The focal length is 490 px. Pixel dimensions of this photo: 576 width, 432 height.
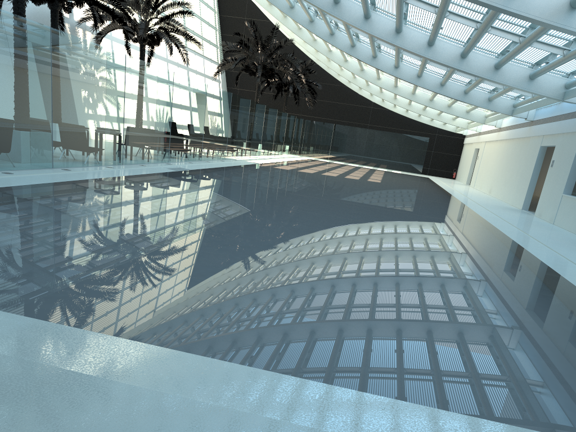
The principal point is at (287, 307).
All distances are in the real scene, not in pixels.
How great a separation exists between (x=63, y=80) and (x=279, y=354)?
951 centimetres

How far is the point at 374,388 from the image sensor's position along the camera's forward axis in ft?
9.98

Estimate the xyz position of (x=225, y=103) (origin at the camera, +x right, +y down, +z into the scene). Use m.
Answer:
(-2.49, -8.11, 19.48)

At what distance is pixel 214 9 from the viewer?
36.3 metres

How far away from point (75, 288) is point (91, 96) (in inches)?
350

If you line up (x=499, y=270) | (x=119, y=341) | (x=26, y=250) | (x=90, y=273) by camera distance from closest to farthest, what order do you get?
(x=119, y=341) < (x=90, y=273) < (x=26, y=250) < (x=499, y=270)

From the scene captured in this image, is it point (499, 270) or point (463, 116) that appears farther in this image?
point (463, 116)

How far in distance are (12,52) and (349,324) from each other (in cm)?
843

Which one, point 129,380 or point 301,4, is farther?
point 301,4

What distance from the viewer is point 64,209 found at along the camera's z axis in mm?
6773

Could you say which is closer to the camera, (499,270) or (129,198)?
(499,270)

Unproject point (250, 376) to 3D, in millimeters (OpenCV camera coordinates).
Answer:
(-227, 415, 2937)

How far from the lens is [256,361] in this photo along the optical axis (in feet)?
10.3

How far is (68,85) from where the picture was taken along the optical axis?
33.6 ft

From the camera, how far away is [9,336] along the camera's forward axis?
297 centimetres

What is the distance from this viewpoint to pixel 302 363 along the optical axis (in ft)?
10.6

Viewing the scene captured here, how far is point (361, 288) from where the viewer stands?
515cm

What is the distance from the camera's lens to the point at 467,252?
8.14 meters

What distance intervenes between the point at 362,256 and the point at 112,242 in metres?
3.20

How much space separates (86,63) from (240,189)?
167 inches

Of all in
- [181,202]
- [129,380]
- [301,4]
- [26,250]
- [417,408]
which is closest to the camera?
[129,380]

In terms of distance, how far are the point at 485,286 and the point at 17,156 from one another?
856 cm

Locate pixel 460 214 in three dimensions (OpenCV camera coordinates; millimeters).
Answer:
(4861, -2604, 13782)
